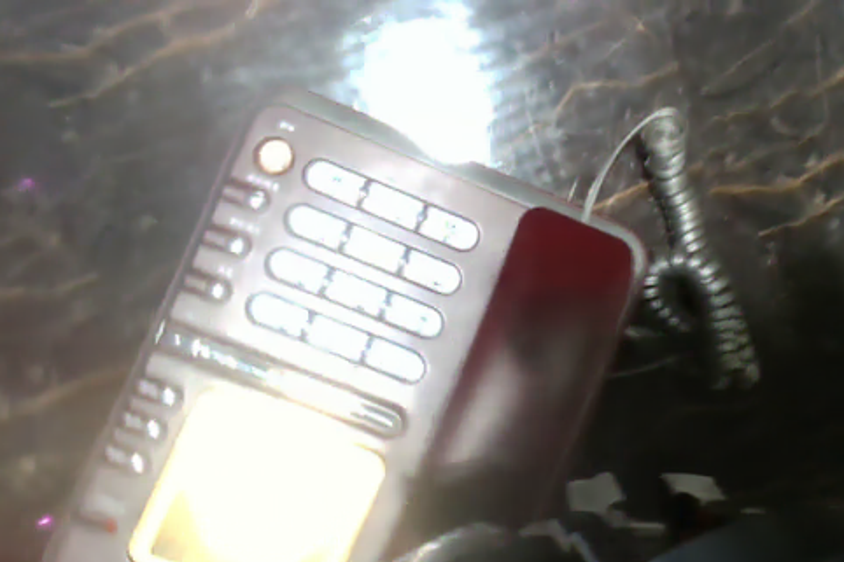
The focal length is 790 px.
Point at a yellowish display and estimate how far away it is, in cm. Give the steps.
Location: (270, 478)
Edge pixels: (166, 462), (351, 544)
Size in the image = √((351 − 166)² + (544 − 462)²) = 202 px
Actual size ≈ 7.3 cm
Depth = focal length × actual size / size in the image = 790 × 7.3 / 202 = 28.5 cm
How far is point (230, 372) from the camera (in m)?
0.294
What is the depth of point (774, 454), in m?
0.358
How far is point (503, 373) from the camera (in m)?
0.308
